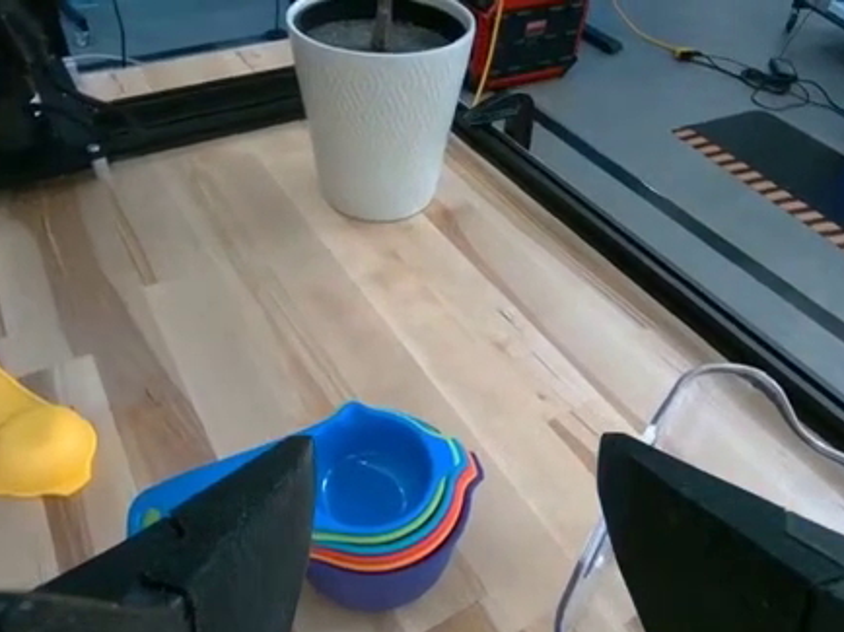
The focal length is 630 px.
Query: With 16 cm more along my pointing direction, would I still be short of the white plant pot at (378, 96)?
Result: yes
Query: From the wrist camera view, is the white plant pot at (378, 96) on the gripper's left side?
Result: yes
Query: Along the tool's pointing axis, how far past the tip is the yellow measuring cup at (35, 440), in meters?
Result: about 0.192 m
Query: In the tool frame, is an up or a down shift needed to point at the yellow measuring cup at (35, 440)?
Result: down
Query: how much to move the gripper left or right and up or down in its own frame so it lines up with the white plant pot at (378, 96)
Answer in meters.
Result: left 0.029 m / up 0.066 m
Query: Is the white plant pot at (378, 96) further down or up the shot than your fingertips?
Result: up
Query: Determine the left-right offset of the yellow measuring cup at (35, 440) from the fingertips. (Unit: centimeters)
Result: left 20.3 cm
